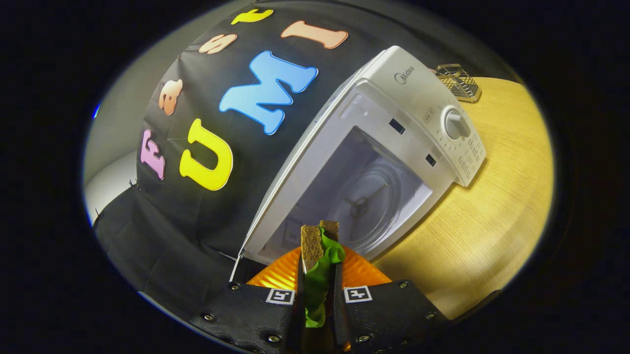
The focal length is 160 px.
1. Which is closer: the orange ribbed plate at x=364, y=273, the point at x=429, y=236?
That would be the orange ribbed plate at x=364, y=273.
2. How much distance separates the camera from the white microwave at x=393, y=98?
Approximately 121 mm.
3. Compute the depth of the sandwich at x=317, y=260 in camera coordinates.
It's roughly 103 mm from the lens.
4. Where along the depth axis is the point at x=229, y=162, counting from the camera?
About 586 mm.
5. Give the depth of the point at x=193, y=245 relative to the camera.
Somewhere near 656 mm.
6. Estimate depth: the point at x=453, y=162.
Roughly 161 mm from the viewpoint.
